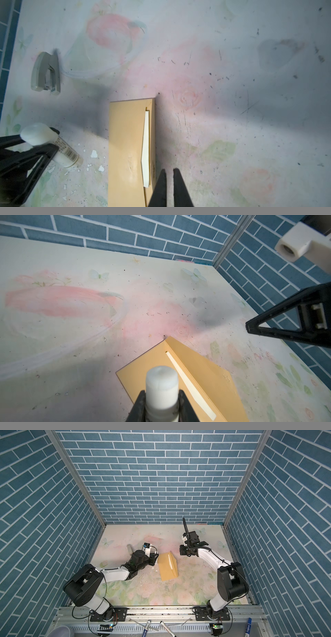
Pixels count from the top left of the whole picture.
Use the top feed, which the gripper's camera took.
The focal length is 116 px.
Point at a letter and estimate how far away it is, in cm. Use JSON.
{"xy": [146, 143], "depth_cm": 22.2}
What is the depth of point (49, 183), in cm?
31.2
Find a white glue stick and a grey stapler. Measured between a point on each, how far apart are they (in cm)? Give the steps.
White glue stick: at (39, 134), depth ~ 13.9 cm
Grey stapler: at (45, 73), depth ~ 30.0 cm
Gap in the image plane ~ 19.7 cm
Depth gap = 30.0 - 13.9 = 16.1 cm
Distance = sqrt(gap in the image plane**2 + depth gap**2) = sqrt(19.7**2 + 16.1**2) = 25.4 cm
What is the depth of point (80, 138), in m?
0.282
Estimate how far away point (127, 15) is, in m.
0.259
